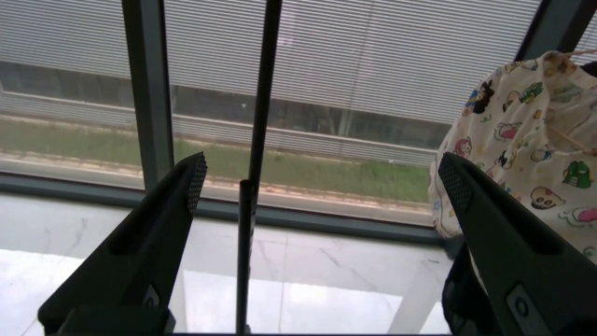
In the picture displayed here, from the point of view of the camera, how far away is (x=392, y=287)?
1.153 m

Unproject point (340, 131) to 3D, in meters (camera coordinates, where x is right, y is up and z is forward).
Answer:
(0.172, 0.151, 1.232)

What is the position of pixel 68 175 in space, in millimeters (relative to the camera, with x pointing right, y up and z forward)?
(-935, -31, 1232)

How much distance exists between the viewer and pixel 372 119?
1.210m

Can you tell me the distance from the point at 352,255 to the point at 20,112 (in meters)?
1.372

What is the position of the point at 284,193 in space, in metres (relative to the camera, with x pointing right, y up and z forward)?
(-0.055, -0.111, 1.345)

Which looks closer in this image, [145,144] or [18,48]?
[145,144]

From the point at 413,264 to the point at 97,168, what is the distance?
135.3cm

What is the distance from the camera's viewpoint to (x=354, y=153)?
1285 millimetres

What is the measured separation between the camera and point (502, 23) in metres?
1.052

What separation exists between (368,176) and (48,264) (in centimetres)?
119.9

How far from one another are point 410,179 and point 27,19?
1.505m

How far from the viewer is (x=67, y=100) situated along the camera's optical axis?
1096mm

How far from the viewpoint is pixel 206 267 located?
3.607ft

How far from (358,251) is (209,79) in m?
0.897

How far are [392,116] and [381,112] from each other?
45mm

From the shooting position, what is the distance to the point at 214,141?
1236 mm

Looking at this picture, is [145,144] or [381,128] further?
[381,128]

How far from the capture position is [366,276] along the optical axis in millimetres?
1173

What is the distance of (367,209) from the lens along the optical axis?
1.379 metres

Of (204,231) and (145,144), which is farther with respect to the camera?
(204,231)
